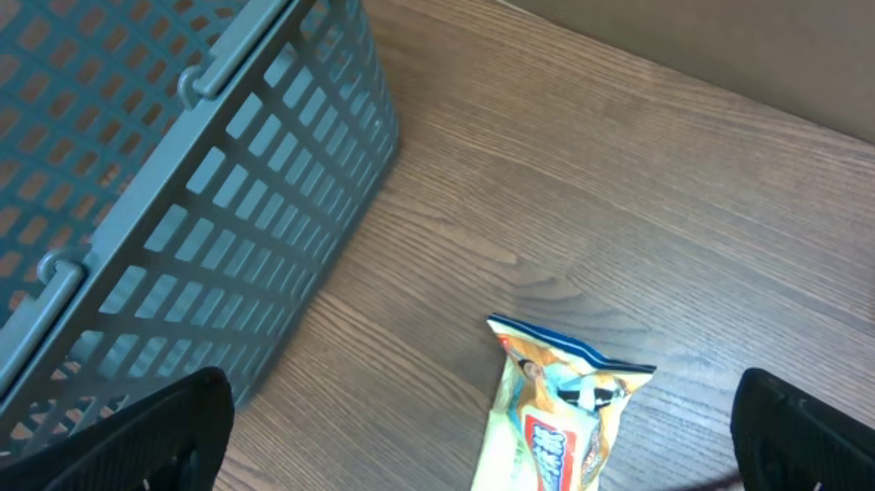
* **end effector advance needed to reach the basket near x=198, y=120 (cm):** 14.8
* **the basket near x=198, y=120 up/down from approach axis (gripper frame) (cm; count down as positive):** -2.0
* **the basket near x=198, y=120 side relative to gripper (left/right):** left
